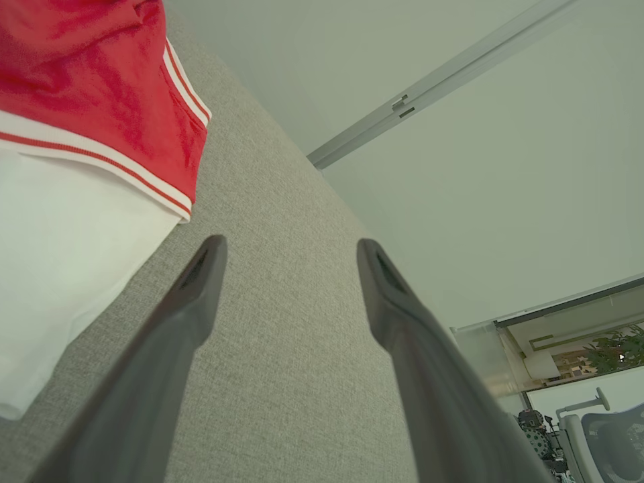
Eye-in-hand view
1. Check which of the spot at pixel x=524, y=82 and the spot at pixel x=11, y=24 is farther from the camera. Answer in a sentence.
Of the spot at pixel x=524, y=82 and the spot at pixel x=11, y=24, the one with the larger depth is the spot at pixel x=524, y=82.
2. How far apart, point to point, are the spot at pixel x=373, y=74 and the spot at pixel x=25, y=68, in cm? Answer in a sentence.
The real-world distance between the spot at pixel x=373, y=74 and the spot at pixel x=25, y=68 is approximately 62.7 centimetres.
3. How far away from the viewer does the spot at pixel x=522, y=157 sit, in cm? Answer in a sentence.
From the look of it, the spot at pixel x=522, y=157 is 80.5 centimetres from the camera.
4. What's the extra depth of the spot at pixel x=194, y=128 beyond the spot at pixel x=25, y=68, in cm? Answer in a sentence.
Along the optical axis, the spot at pixel x=194, y=128 is offset behind the spot at pixel x=25, y=68 by 9.7 centimetres.
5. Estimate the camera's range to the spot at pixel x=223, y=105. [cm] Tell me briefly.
The depth of the spot at pixel x=223, y=105 is 28.8 centimetres.
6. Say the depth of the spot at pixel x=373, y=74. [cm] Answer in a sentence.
From the lens, the spot at pixel x=373, y=74 is about 64.4 centimetres away.
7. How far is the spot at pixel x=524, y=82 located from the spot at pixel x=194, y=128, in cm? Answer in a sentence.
As the crow flies, the spot at pixel x=524, y=82 to the spot at pixel x=194, y=128 is 71.7 centimetres.
